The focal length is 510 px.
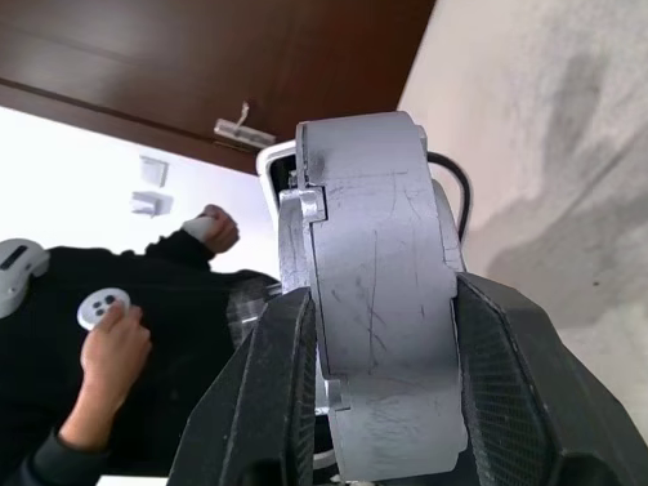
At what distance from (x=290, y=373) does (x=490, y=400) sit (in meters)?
0.031

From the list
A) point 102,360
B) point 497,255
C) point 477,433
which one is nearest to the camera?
point 477,433

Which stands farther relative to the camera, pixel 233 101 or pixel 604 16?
pixel 233 101

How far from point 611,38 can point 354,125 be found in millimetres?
255

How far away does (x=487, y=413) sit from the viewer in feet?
0.256

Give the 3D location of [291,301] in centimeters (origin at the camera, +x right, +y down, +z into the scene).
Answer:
(-0.6, 1.0, 8.8)

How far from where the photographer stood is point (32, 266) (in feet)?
2.797

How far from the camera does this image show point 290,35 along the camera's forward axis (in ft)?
3.466

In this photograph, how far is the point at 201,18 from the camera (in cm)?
103.1

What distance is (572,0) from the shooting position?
1.104 feet

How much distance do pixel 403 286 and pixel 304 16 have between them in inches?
41.35

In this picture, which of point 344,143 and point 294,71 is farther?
point 294,71

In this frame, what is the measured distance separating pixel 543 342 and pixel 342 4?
1073 millimetres

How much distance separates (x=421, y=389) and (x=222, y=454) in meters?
0.051

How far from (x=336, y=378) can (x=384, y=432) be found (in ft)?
0.058

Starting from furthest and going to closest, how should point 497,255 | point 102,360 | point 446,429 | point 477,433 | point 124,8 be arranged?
point 124,8 → point 102,360 → point 497,255 → point 446,429 → point 477,433

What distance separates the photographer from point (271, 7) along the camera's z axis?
1023 millimetres

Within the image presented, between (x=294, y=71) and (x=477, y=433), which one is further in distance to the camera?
(x=294, y=71)

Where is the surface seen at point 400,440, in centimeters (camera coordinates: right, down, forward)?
(1.6, 4.2, 10.7)

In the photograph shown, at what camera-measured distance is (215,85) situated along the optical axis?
1114 mm

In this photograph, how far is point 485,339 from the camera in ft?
0.263

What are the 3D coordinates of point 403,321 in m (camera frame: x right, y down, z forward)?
(0.015, 0.015, 0.097)

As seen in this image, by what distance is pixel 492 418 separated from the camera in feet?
0.248
